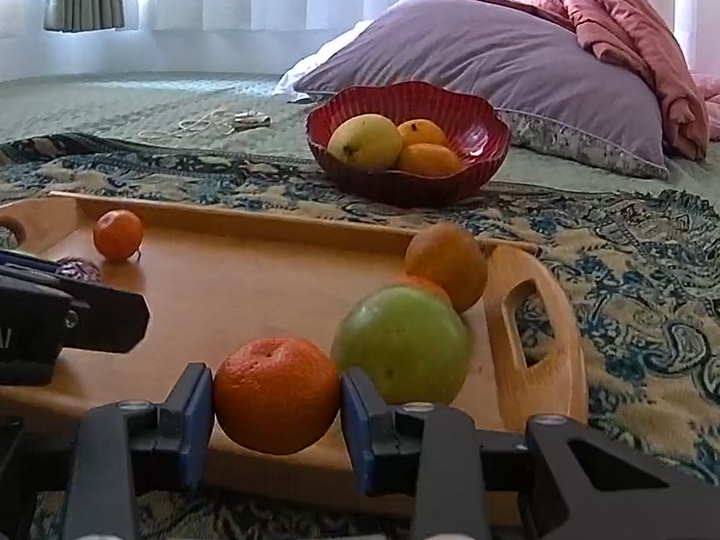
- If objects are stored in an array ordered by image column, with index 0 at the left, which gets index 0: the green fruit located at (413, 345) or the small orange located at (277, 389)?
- the small orange
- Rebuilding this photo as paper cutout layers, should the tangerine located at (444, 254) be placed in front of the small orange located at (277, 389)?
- no
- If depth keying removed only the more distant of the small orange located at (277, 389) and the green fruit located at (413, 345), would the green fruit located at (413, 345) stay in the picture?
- no
